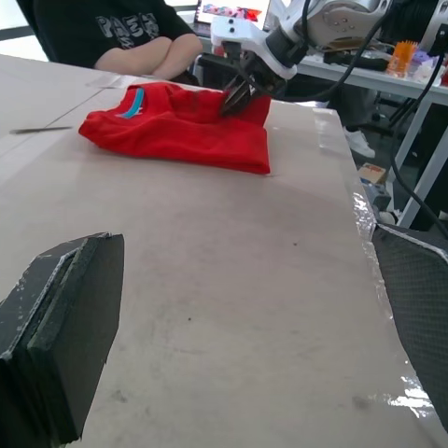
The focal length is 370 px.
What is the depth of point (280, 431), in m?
0.17
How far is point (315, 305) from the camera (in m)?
0.24
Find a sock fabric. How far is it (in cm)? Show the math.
Position in the image: (163, 120)
Edges: (94, 112), (266, 135)
Apparent size = √((266 - 94)² + (135 - 112)²) = 174 px
True size ≈ 20.2 cm
Distance from the camera = focal length · true size / apparent size = 370 · 20.2 / 174 = 43.0 cm
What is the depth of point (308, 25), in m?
0.37
